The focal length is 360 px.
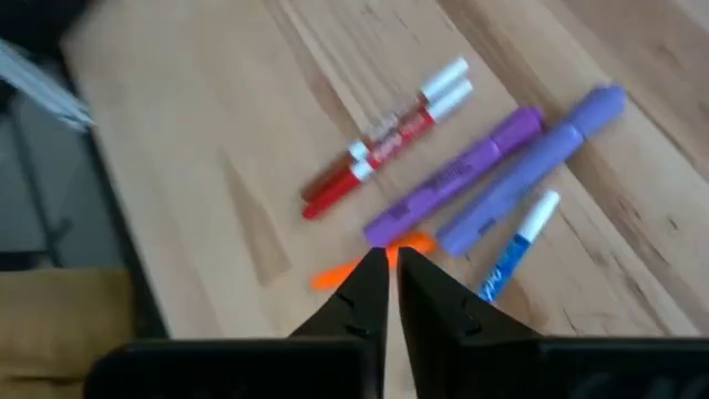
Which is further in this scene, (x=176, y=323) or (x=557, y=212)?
(x=176, y=323)

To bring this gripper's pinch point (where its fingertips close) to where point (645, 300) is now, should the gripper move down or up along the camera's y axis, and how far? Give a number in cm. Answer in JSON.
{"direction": "down", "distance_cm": 3.3}

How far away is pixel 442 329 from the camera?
0.064 metres

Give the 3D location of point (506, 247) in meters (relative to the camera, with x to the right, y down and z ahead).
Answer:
(0.083, 0.027, 0.203)

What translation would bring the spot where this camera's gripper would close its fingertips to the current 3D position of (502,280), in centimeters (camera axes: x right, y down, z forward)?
(6.8, 2.7, 8.9)

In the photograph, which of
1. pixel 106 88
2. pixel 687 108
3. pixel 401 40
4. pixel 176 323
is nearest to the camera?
pixel 687 108

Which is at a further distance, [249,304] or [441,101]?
[249,304]

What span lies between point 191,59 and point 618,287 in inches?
13.91

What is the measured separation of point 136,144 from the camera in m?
0.333

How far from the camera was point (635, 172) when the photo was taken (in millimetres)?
184

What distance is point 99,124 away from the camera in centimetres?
35.7

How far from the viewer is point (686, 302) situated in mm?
173

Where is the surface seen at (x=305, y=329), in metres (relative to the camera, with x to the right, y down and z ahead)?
(-0.009, 0.022, 0.061)

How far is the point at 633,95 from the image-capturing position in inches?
7.37

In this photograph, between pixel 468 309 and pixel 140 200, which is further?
pixel 140 200

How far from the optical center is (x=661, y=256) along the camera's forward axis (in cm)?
17.8

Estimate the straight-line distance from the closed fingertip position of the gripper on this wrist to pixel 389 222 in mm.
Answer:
109

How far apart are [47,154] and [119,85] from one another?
0.419 ft

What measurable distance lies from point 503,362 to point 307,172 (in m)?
0.227

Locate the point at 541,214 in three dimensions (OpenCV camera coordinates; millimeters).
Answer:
(99, 8, 196)

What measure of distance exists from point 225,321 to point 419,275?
0.789 feet

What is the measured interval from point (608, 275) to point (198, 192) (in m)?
0.291

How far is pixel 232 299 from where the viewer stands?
27.8 centimetres

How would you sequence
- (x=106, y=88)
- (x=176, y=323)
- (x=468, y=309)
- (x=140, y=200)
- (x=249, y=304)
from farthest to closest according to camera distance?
(x=106, y=88)
(x=140, y=200)
(x=176, y=323)
(x=249, y=304)
(x=468, y=309)

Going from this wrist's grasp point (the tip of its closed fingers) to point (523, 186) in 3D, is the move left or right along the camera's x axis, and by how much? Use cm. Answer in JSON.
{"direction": "right", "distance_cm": 7.8}

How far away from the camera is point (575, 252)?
0.192m

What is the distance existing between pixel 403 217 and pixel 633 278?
0.122 metres
